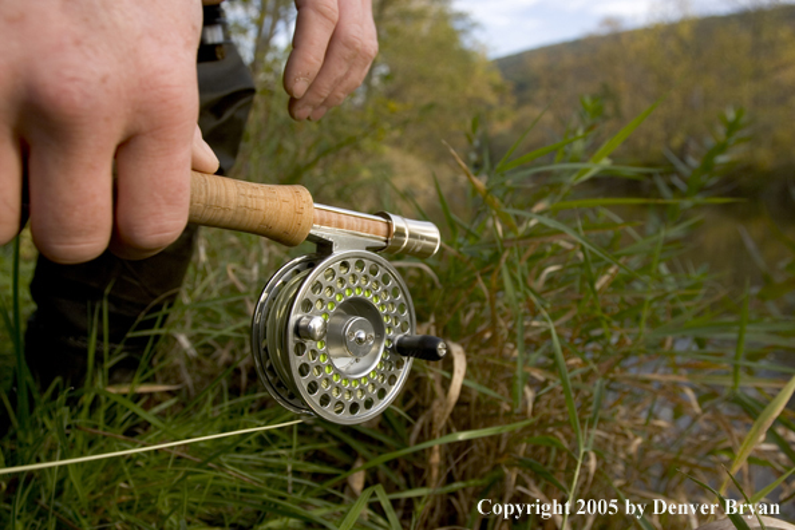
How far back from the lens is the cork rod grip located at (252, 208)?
around 46.6 cm
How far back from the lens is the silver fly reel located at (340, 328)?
around 48.8 cm
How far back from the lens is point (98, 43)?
around 36.9 cm
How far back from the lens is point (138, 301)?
around 65.4 cm
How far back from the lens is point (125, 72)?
around 37.5 cm
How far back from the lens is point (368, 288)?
around 50.9 cm
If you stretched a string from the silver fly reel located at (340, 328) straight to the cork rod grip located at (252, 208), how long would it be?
around 8.0 cm
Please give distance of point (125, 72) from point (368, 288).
around 18.8 cm
